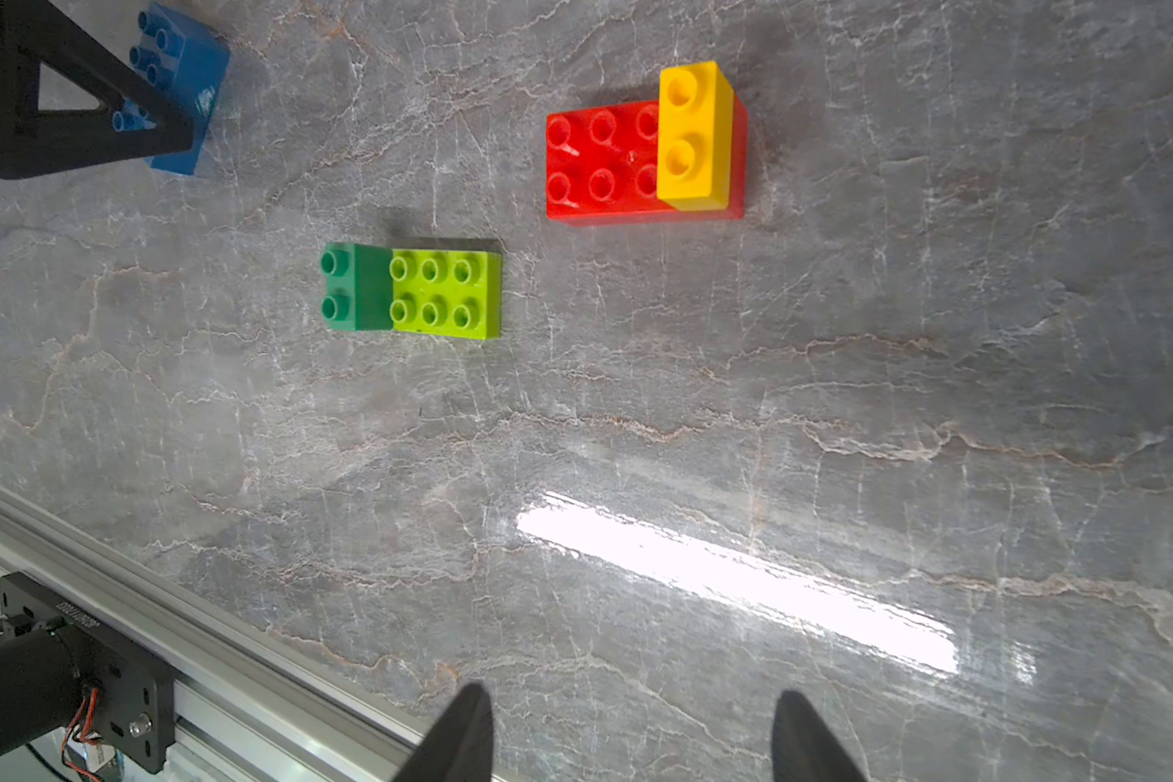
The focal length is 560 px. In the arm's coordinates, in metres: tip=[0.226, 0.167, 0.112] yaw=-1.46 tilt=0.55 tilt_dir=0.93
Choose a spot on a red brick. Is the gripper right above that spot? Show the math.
Red brick: at (602, 163)
Where the gripper would land: (753, 532)
Offset right in the picture ~ -0.048 m
Offset up in the picture ~ 0.114 m
Picture right, in the arm's axes = (cos(yaw), sin(yaw)) = (cos(-1.46), sin(-1.46)) = (0.111, -0.994)
Picture up, in the arm's axes = (-sin(yaw), cos(yaw)) = (0.994, 0.111)
Move = offset right * picture right + offset up * picture up = -0.048 * (0.111, -0.994) + 0.114 * (0.994, 0.111) = (0.108, 0.060) m
New position = tip + move = (0.226, 0.167) + (0.108, 0.060) = (0.334, 0.227) m
Distance to move = sqrt(0.108**2 + 0.060**2) = 0.124 m
Lined up (within 0.02 m)? 0.124 >= 0.02, so no
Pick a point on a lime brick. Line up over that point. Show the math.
Lime brick: at (447, 295)
Where the gripper would land: (753, 532)
Offset right in the picture ~ -0.120 m
Offset up in the picture ~ 0.078 m
Picture right, in the arm's axes = (cos(yaw), sin(yaw)) = (cos(-1.46), sin(-1.46)) = (0.111, -0.994)
Picture up, in the arm's axes = (-sin(yaw), cos(yaw)) = (0.994, 0.111)
Move = offset right * picture right + offset up * picture up = -0.120 * (0.111, -0.994) + 0.078 * (0.994, 0.111) = (0.064, 0.128) m
New position = tip + move = (0.226, 0.167) + (0.064, 0.128) = (0.290, 0.295) m
Distance to move = sqrt(0.064**2 + 0.128**2) = 0.143 m
Lined up already (within 0.02 m)? 0.143 >= 0.02, so no
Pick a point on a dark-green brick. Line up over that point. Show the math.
Dark-green brick: at (351, 288)
Where the gripper would land: (753, 532)
Offset right in the picture ~ -0.151 m
Offset up in the picture ~ 0.079 m
Picture right, in the arm's axes = (cos(yaw), sin(yaw)) = (cos(-1.46), sin(-1.46)) = (0.111, -0.994)
Picture up, in the arm's axes = (-sin(yaw), cos(yaw)) = (0.994, 0.111)
Move = offset right * picture right + offset up * picture up = -0.151 * (0.111, -0.994) + 0.079 * (0.994, 0.111) = (0.062, 0.159) m
New position = tip + move = (0.226, 0.167) + (0.062, 0.159) = (0.288, 0.326) m
Distance to move = sqrt(0.062**2 + 0.159**2) = 0.171 m
Lined up already (within 0.02 m)? 0.171 >= 0.02, so no
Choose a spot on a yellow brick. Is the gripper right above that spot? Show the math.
Yellow brick: at (693, 133)
Where the gripper would land: (753, 532)
Offset right in the picture ~ -0.011 m
Offset up in the picture ~ 0.112 m
Picture right, in the arm's axes = (cos(yaw), sin(yaw)) = (cos(-1.46), sin(-1.46)) = (0.111, -0.994)
Picture up, in the arm's axes = (-sin(yaw), cos(yaw)) = (0.994, 0.111)
Move = offset right * picture right + offset up * picture up = -0.011 * (0.111, -0.994) + 0.112 * (0.994, 0.111) = (0.110, 0.023) m
New position = tip + move = (0.226, 0.167) + (0.110, 0.023) = (0.336, 0.190) m
Distance to move = sqrt(0.110**2 + 0.023**2) = 0.112 m
Lined up (within 0.02 m)? 0.112 >= 0.02, so no
